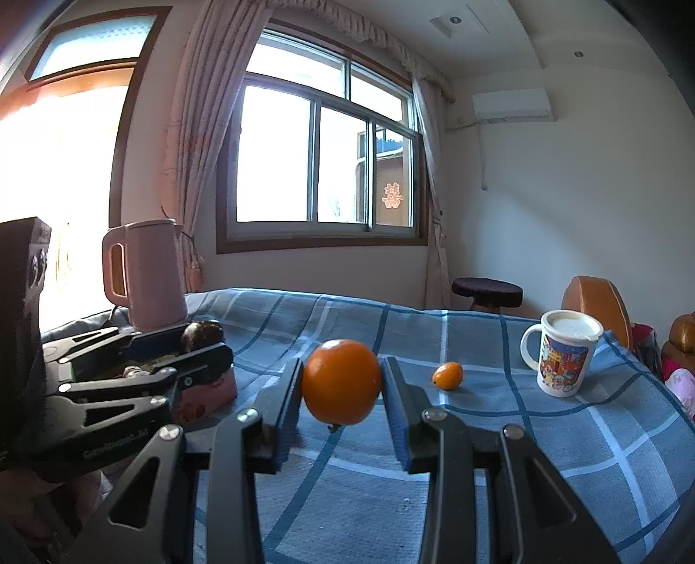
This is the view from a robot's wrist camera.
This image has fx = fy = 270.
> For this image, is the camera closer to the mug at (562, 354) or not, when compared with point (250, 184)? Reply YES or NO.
YES
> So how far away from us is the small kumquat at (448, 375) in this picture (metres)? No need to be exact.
0.3
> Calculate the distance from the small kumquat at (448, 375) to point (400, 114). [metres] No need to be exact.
2.6
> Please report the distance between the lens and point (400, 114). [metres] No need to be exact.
2.1
